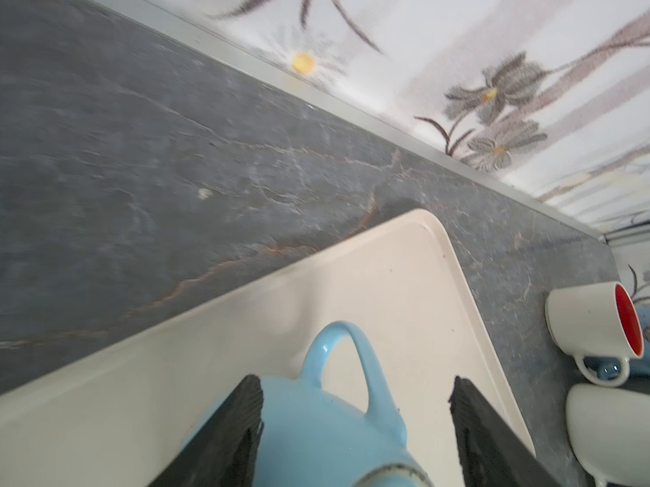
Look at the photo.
[request] After a 3 centimetres push forward along its pointing axis, is the end effector still shy of the beige tray located at (93, 426)? Write 1 for yes and 0 for no.
[reply] 0
[request] How much farther forward along the gripper's axis is the handle located at (590, 375) than the fingertips?
[reply] About 18.8 centimetres.
[request] In this picture, the handle located at (590, 375) is left of the gripper or right?
[reply] Right.
[request] Would you say the beige tray located at (93, 426) is left or right of the gripper?
[reply] Left.
